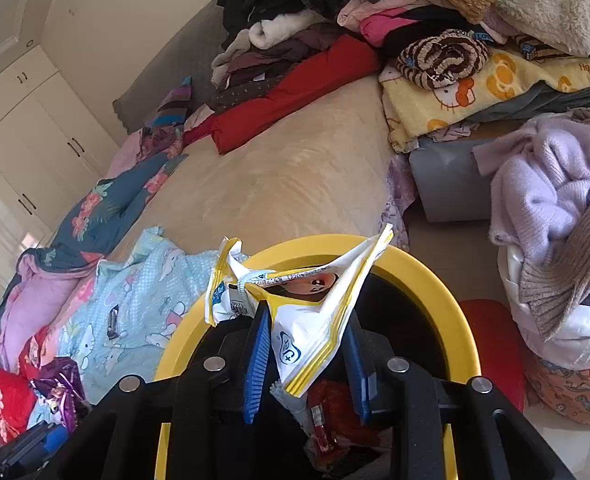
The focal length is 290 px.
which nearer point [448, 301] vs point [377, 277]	Point [448, 301].
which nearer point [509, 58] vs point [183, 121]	Point [509, 58].
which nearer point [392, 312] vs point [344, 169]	Point [392, 312].
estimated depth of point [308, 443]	30.9cm.
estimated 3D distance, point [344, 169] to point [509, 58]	45.5cm.
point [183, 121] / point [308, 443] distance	164.4cm.
